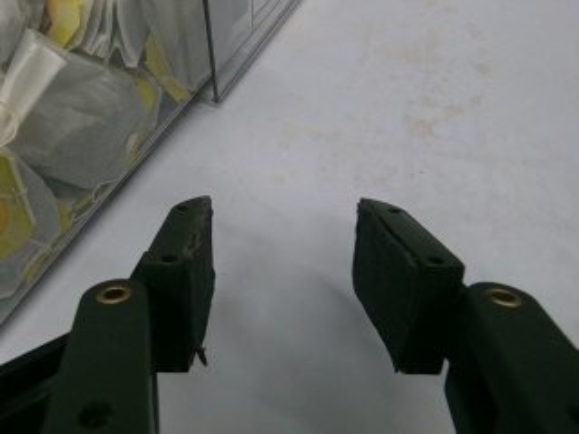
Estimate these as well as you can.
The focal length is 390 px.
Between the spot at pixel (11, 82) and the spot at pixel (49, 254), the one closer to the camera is the spot at pixel (11, 82).
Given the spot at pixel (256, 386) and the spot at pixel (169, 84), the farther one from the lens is the spot at pixel (169, 84).
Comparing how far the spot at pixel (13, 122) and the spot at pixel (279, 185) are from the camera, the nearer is the spot at pixel (13, 122).
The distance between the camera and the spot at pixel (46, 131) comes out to 9.4 cm.
